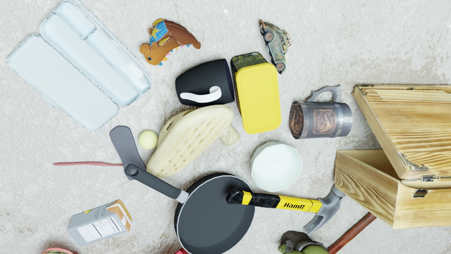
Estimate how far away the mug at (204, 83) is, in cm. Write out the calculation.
Edges: (175, 90), (232, 79)
Physical size across the line of sight ≈ 10.7 cm
Size in pixels = √((232 - 175)² + (90 - 79)²) = 58 px
Focal length ≈ 320 px
Depth = focal length × physical size / size in pixels = 320 × 10.7 / 58 = 59.0 cm
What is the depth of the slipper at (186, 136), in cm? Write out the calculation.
Edges: (147, 161), (232, 120)
Physical size across the line of sight ≈ 19.0 cm
Size in pixels = √((232 - 147)² + (161 - 120)²) = 94 px
Depth = focal length × physical size / size in pixels = 320 × 19.0 / 94 = 64.7 cm
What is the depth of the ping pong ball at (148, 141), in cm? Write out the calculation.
Edges: (148, 130), (148, 150)
Physical size across the line of sight ≈ 4.2 cm
Size in pixels = 150 - 130 = 20 px
Depth = focal length × physical size / size in pixels = 320 × 4.2 / 20 = 67.2 cm
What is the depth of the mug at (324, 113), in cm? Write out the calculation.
Edges: (289, 115), (352, 116)
Physical size across the line of sight ≈ 13.4 cm
Size in pixels = √((352 - 289)² + (116 - 115)²) = 63 px
Depth = focal length × physical size / size in pixels = 320 × 13.4 / 63 = 68.1 cm
